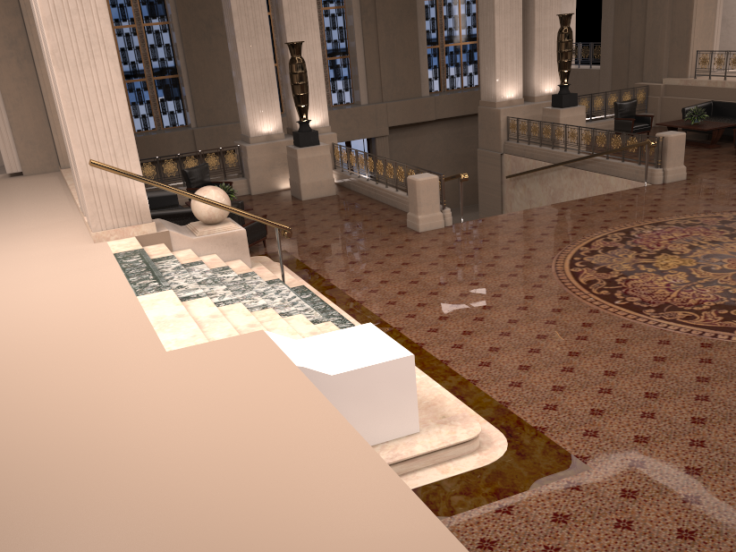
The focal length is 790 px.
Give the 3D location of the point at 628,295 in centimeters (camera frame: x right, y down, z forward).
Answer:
(297, 23, 903)

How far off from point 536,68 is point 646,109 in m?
3.58

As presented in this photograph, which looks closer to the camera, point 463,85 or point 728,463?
point 728,463

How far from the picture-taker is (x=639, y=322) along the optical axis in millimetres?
8236

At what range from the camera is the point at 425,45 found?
2484cm

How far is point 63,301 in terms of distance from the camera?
739 centimetres

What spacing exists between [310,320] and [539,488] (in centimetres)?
351

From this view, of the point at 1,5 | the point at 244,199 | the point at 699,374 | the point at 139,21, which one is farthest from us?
the point at 139,21

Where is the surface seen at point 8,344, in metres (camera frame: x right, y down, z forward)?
(-2.92, 0.56, 6.41)

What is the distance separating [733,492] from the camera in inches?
204

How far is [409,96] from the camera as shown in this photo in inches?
982

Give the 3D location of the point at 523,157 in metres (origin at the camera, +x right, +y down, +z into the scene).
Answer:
(3.42, -2.56, 17.82)

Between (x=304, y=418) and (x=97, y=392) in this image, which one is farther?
(x=97, y=392)

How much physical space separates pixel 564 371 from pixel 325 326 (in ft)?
7.98

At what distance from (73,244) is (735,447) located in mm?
7480

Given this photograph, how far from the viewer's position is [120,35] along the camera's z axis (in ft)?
72.2

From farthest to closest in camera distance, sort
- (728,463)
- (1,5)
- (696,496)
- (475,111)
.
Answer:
(475,111) > (1,5) > (728,463) > (696,496)

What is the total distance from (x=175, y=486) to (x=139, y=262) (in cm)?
479

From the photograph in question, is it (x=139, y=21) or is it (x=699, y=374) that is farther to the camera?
(x=139, y=21)

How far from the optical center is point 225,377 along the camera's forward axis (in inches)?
213

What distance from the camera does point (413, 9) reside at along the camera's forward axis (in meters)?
24.4

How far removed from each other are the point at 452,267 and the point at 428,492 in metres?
5.42

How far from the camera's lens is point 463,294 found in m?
9.53
